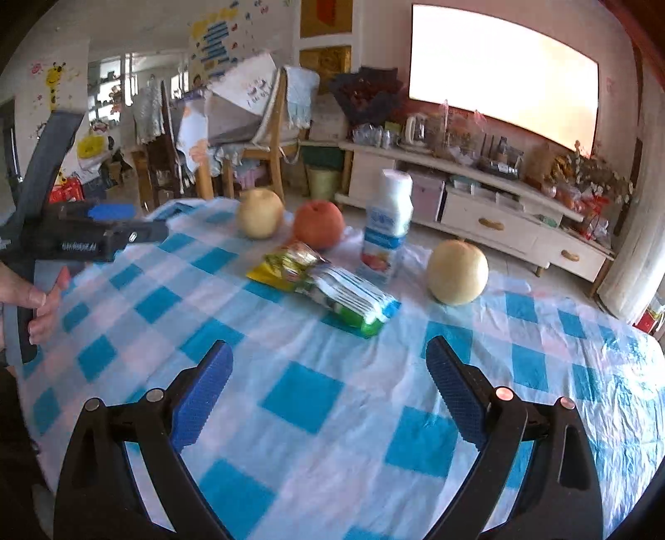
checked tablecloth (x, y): (304, 399)
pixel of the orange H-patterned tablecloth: No orange H-patterned tablecloth visible
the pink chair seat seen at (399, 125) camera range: Not in this picture
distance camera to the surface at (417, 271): 0.347 metres
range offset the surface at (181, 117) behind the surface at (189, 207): 0.527 metres
